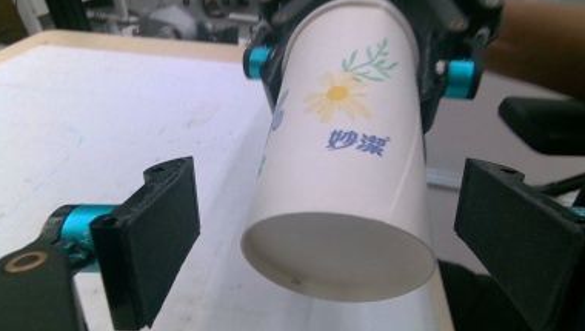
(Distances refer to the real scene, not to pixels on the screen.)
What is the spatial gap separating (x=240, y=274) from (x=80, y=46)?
48.0 cm

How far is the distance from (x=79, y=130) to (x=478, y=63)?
0.348 meters

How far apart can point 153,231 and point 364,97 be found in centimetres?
7.2

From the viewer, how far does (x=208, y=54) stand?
510 millimetres

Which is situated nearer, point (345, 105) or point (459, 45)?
point (345, 105)

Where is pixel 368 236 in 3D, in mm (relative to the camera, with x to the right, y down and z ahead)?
(20, 19, 88)

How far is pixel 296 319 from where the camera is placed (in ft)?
0.639

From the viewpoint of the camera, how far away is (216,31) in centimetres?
186.2

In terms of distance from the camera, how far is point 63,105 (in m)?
0.366

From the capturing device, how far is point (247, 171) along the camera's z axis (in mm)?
295

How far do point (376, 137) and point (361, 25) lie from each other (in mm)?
54

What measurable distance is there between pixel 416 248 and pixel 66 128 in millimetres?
359

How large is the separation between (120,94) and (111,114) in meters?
0.045

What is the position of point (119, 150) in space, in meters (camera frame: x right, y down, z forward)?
(-0.160, -0.014, 0.311)

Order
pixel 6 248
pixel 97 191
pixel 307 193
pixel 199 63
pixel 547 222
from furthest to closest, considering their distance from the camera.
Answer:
1. pixel 199 63
2. pixel 97 191
3. pixel 6 248
4. pixel 307 193
5. pixel 547 222

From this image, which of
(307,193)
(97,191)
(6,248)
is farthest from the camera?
(97,191)

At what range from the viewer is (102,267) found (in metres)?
0.067

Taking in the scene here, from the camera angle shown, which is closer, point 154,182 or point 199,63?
point 154,182

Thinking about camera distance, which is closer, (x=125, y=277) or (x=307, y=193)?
(x=125, y=277)

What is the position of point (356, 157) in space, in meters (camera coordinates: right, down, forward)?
(0.018, -0.002, 0.093)

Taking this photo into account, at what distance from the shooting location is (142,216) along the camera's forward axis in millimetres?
72

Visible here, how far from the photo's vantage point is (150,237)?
0.244 ft

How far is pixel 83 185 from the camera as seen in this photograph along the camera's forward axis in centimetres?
27.2
